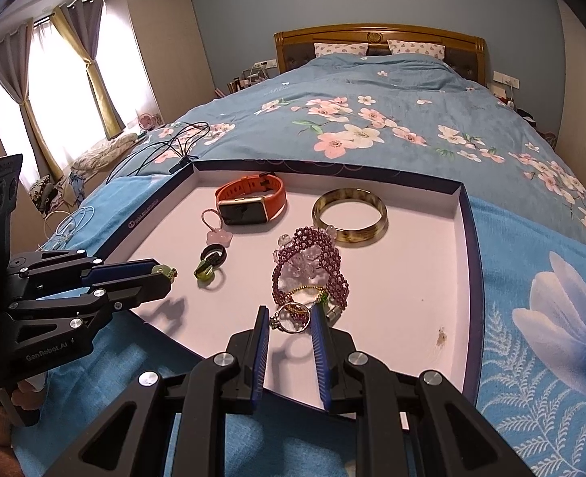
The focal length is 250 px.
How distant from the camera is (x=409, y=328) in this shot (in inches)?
4.98

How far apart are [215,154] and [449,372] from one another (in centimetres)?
54.1

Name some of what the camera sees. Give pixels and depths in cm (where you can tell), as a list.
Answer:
- black ring (213, 254)
- orange smartwatch (250, 200): 20.1 cm
- brown bangle (349, 216)
- light blue flowered blanket (529, 335)
- purple bead bracelet (311, 267)
- silver ring (290, 322)

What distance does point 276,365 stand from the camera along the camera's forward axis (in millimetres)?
125

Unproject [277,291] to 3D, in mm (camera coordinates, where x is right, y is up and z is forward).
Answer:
(-10, -33, 154)

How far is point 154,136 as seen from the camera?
91.8 centimetres

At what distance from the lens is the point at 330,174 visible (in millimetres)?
221

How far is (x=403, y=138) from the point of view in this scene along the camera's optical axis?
0.474 m

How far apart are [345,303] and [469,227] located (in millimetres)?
104

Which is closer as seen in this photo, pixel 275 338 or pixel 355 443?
pixel 355 443

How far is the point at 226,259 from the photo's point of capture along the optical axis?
0.627 ft

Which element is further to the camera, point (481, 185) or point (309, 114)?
point (309, 114)

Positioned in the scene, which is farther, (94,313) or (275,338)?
(275,338)

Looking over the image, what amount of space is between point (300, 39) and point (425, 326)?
2344mm

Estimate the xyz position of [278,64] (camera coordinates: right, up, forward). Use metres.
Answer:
(-0.134, 1.683, 1.969)

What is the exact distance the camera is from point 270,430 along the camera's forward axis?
9.8cm

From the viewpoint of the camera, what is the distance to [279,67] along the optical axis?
1.915 meters

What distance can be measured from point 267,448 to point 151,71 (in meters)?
2.683
